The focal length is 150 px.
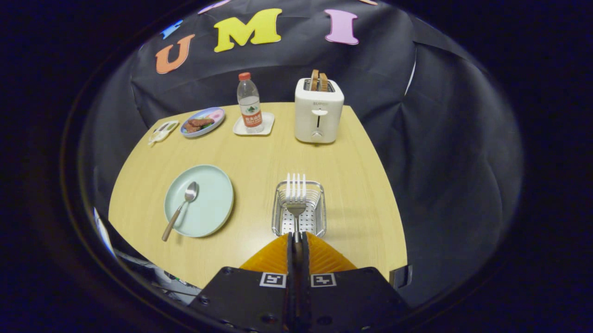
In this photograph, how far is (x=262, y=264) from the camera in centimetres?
7.9

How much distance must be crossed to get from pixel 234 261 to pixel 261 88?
0.817 metres

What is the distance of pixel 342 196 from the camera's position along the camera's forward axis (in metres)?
0.324

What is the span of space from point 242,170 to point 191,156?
225 millimetres

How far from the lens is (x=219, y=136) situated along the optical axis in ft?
1.515

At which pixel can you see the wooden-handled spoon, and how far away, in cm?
(191, 192), 29.7 cm

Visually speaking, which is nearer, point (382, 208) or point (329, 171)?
point (382, 208)

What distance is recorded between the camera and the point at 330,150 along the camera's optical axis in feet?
1.385

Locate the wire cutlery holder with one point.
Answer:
[319,218]

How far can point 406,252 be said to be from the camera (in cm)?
21.1

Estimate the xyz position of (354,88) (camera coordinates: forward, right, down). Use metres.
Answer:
(0.645, 0.284, -0.498)

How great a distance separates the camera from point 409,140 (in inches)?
24.76

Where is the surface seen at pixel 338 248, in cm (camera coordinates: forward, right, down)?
(24.0, 7.2, 17.2)

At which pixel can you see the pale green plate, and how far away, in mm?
[213,203], 293 mm

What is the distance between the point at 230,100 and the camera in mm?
683

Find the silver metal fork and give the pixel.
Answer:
[296,194]

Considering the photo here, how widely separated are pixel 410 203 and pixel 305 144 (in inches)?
27.45

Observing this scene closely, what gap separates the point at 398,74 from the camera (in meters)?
0.492

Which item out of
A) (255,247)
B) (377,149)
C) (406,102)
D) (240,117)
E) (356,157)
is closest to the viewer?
(255,247)

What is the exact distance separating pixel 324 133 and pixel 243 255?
38.7 cm

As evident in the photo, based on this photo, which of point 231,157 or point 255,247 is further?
point 231,157
